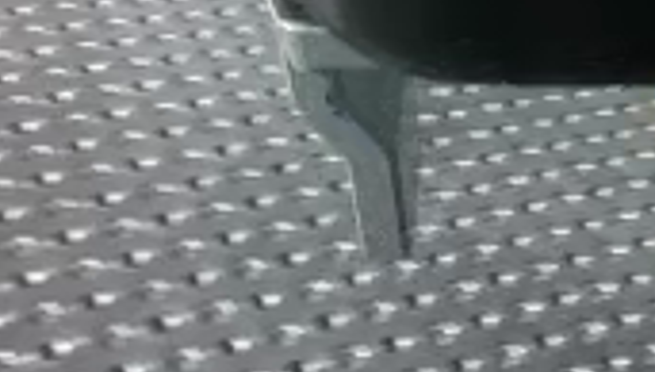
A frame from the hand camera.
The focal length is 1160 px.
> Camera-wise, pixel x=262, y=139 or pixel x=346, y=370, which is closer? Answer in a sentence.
Pixel x=346, y=370 is nearer the lens.
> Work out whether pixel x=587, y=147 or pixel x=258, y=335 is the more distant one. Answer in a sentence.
The farther one is pixel x=587, y=147.
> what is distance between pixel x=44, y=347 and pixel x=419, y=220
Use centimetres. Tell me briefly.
Estimated: 11.9cm.
